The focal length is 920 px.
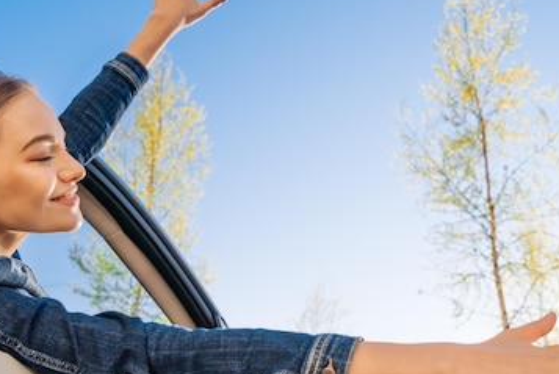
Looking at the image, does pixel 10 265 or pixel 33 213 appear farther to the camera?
pixel 33 213

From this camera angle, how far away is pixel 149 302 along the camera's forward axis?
7.97 ft

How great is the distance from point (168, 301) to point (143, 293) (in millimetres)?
160

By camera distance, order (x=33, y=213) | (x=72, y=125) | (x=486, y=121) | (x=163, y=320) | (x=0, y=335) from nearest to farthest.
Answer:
1. (x=0, y=335)
2. (x=33, y=213)
3. (x=72, y=125)
4. (x=163, y=320)
5. (x=486, y=121)

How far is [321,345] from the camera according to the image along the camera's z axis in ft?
3.41

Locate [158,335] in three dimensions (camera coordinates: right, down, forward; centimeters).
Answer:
(-14, 18, 110)

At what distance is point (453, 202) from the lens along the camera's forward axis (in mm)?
12366

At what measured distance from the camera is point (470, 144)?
12.5m

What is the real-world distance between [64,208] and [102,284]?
3.72ft

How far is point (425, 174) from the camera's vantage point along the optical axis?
12672 millimetres

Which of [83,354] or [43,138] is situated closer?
[83,354]

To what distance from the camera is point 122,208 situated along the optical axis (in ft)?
7.02

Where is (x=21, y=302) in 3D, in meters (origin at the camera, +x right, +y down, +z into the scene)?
(-0.32, 0.14, 1.14)

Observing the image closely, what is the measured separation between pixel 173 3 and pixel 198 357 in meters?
1.45

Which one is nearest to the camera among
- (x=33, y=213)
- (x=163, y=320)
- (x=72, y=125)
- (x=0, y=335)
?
(x=0, y=335)

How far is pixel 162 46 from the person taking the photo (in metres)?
2.30

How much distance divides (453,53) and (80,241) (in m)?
11.4

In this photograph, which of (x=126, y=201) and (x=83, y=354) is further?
(x=126, y=201)

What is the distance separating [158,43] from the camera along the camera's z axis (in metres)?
2.29

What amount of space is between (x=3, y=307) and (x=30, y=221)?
0.36 meters

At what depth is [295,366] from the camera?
1038mm

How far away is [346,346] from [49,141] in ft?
2.31

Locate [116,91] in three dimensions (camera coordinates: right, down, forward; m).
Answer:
(-0.38, -0.22, 2.14)
